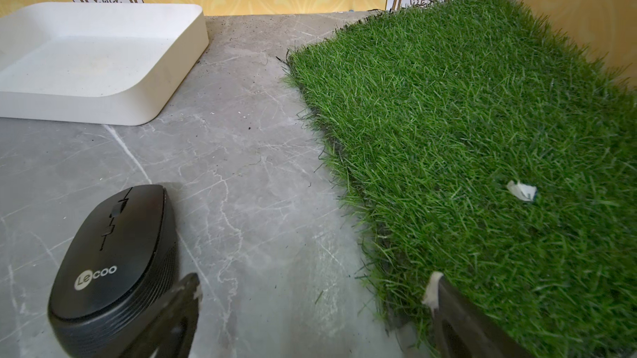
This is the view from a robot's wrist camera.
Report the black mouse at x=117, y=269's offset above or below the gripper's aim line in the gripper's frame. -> 2.6 cm down
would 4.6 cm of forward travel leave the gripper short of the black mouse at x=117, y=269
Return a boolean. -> false
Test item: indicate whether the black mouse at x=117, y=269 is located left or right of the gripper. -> left
